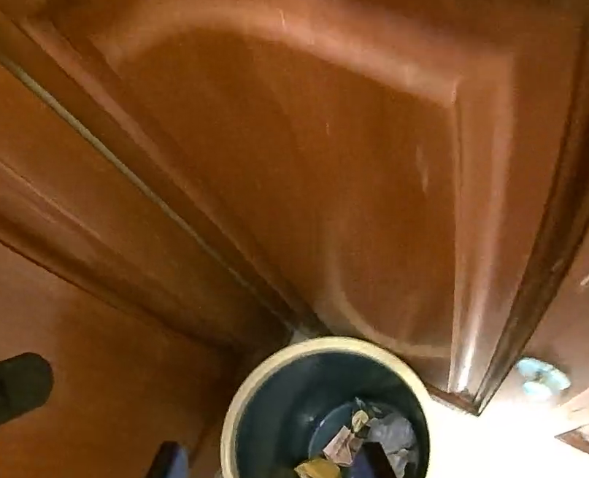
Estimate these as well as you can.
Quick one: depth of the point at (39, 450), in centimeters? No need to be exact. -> 31 cm.
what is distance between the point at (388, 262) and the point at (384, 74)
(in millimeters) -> 146 mm.
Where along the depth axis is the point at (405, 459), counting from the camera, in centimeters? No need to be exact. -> 54 cm.
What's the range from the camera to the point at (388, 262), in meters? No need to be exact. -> 0.25 m.
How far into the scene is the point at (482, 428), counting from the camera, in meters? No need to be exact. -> 0.55 m.
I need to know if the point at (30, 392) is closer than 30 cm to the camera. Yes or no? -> Yes.
